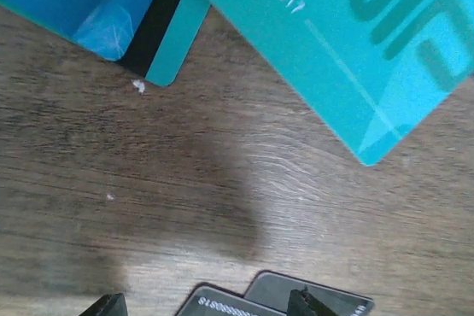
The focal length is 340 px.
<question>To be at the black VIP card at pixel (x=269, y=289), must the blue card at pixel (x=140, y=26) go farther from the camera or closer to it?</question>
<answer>farther</answer>
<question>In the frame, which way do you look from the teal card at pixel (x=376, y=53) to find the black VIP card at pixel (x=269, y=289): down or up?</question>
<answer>down</answer>
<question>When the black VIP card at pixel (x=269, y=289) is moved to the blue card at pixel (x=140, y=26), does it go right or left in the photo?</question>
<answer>left</answer>
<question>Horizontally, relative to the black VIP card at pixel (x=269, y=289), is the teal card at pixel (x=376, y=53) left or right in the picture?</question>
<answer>right</answer>
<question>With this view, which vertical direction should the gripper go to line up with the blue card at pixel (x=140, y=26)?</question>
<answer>up</answer>
